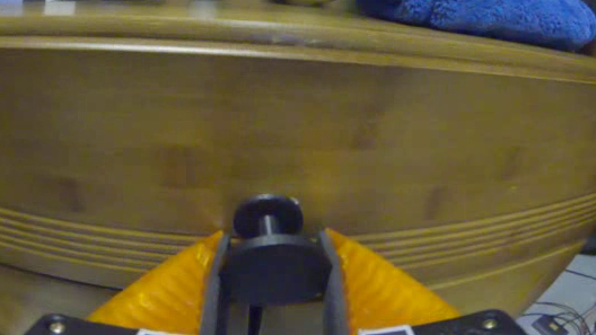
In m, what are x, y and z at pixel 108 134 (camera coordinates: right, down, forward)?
(-0.068, -0.011, 0.121)

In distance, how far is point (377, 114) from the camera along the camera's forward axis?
13.7 cm

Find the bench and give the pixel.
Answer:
(224,16)

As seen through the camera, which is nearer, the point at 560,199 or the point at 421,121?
the point at 421,121

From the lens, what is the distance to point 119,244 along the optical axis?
144mm

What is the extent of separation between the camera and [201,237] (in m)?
0.153

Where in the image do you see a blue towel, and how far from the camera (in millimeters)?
(472, 0), 182 millimeters

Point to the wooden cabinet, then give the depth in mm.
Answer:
(18,131), 114 mm

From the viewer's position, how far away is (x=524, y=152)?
6.50 inches

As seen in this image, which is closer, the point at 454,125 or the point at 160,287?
the point at 160,287

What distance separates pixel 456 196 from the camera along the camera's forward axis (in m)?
0.169

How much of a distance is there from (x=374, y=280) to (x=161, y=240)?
8.8 centimetres

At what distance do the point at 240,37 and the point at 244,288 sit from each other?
10.1cm

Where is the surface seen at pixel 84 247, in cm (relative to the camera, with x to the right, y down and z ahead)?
(-9.2, 4.5, 14.2)

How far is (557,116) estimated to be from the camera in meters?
0.159

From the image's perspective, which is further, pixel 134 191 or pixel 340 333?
pixel 134 191

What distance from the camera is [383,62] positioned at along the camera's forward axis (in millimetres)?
129

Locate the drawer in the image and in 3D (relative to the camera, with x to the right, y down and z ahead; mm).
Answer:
[447, 152], at (65, -5, 153)

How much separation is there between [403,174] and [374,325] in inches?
3.25

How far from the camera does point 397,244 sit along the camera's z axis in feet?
0.574

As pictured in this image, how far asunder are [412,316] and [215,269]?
64mm
